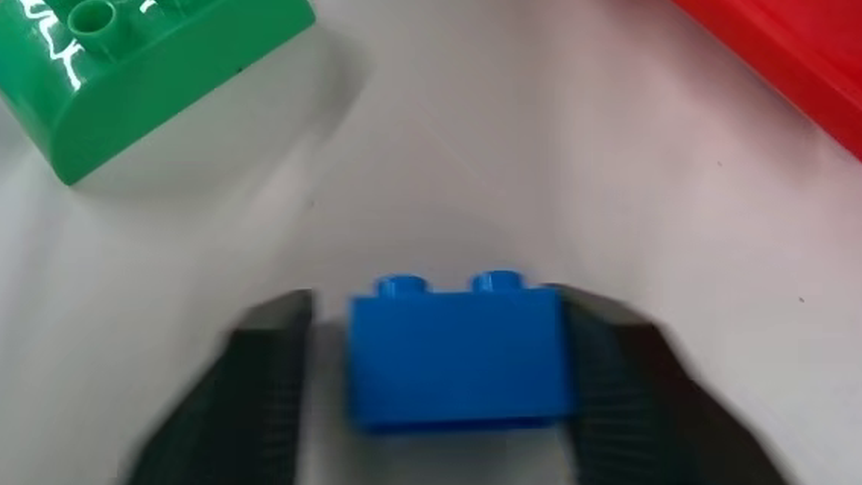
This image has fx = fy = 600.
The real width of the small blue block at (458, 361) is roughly 0.8 inches.
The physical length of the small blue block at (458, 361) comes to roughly 1.2 inches.
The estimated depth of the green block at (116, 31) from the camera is 4.1 inches.
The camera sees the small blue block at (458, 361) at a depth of 3.4 inches.
